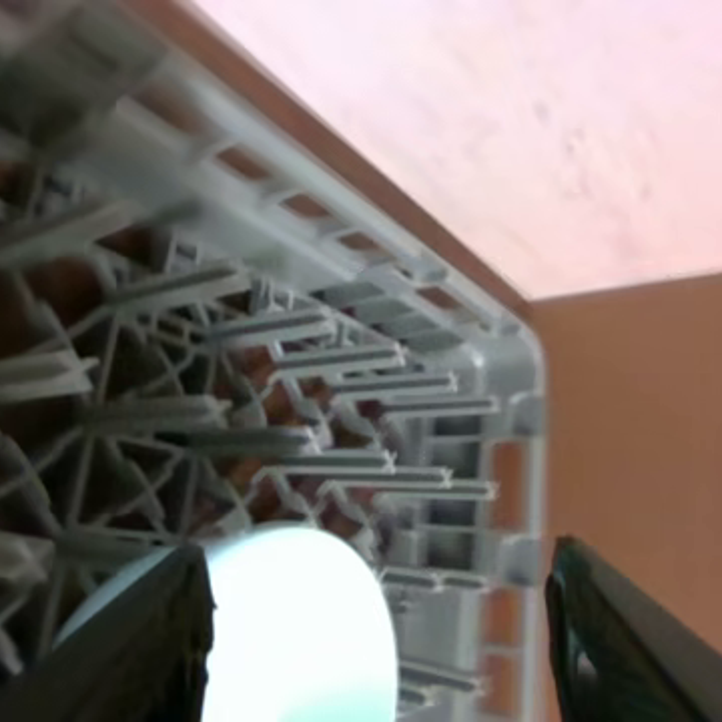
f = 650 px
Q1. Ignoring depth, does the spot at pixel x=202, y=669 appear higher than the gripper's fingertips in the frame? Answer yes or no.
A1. no

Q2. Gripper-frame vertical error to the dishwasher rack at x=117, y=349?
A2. 4.3 centimeters down

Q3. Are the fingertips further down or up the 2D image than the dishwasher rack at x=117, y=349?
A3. down

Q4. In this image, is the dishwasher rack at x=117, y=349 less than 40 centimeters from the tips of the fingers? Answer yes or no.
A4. yes

